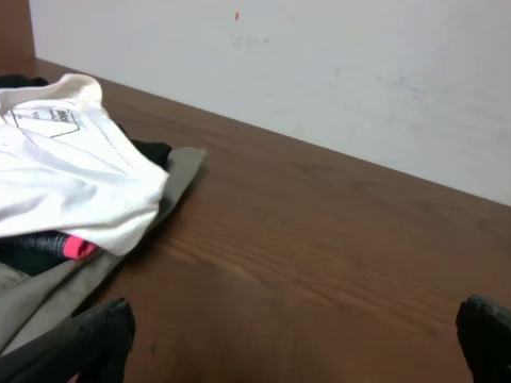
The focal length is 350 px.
[INFO] TCP to the fabric near [37, 136] along tool axis: 17.5 cm
[INFO] the fabric near [37, 136] side relative to gripper (left/right): left
